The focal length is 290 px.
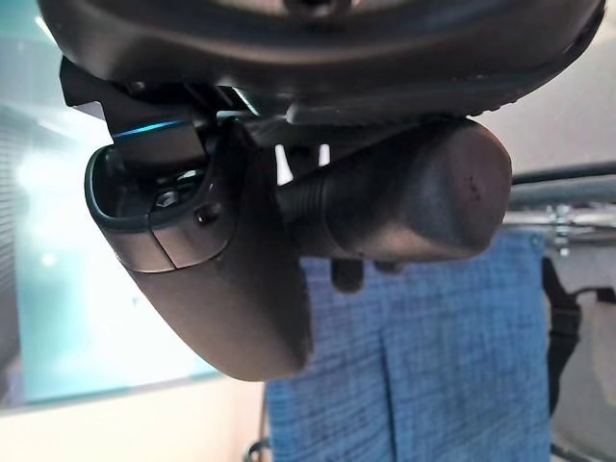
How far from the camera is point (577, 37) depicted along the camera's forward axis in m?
0.05

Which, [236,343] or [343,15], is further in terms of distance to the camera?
[236,343]

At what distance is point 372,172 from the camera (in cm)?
7.1

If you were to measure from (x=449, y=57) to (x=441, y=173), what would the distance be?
23 millimetres

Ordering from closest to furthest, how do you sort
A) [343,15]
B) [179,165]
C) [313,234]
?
[343,15] → [179,165] → [313,234]

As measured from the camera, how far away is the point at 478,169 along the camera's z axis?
65mm

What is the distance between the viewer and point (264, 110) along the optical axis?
0.06m

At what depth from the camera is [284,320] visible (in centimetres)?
7.9

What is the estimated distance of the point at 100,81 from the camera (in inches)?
2.04

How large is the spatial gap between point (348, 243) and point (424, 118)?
0.111 feet

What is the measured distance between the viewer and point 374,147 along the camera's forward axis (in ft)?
0.24

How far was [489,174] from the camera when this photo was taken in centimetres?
6.6

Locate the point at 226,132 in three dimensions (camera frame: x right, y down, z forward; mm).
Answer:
(-18, -24, 64)

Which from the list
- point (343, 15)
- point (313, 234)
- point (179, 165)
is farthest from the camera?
point (313, 234)

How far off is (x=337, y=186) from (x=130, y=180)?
0.160ft

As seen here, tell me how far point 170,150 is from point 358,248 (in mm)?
49

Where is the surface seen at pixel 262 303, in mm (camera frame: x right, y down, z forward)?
(-11, 16, 72)

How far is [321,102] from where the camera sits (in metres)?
0.05

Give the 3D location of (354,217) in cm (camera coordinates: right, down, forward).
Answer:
(1.2, -0.6, 7.4)

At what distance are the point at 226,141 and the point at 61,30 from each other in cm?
3.0

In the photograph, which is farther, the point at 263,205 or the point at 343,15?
the point at 263,205

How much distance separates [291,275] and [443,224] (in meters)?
0.04
